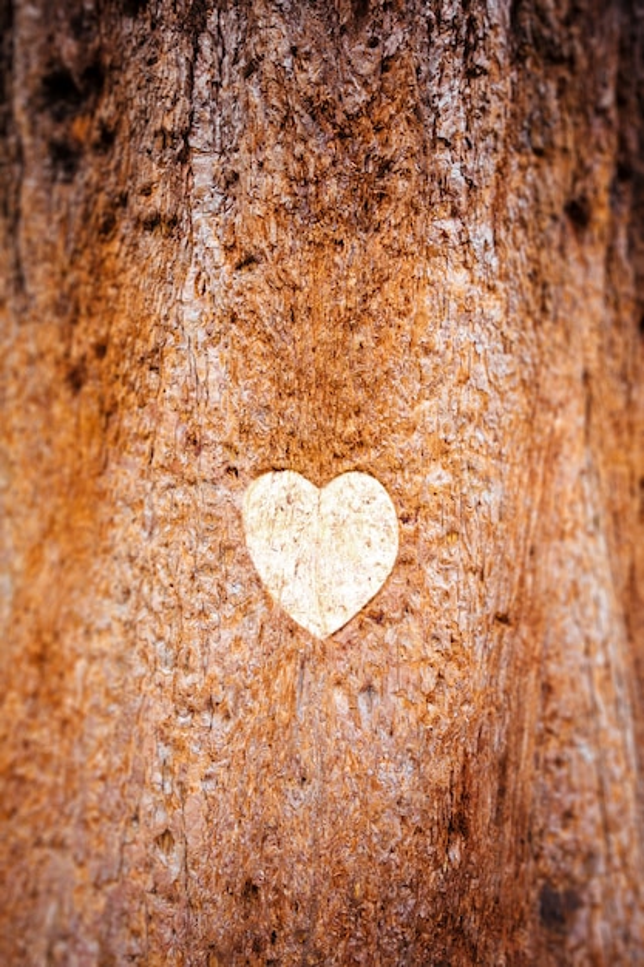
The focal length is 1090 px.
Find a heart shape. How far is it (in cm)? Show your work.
Position in the image: (320, 544)
Opposite edges: (277, 471), (360, 609)
Size in the image = √((360 − 277)² + (609 − 471)²) = 161 px
True size ≈ 9.7 cm
Distance = focal length × true size ÷ size in the image = 1090 × 9.7 ÷ 161 = 65.7 cm
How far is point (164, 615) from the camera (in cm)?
64.9
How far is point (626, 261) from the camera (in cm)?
60.6
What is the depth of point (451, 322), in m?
0.64
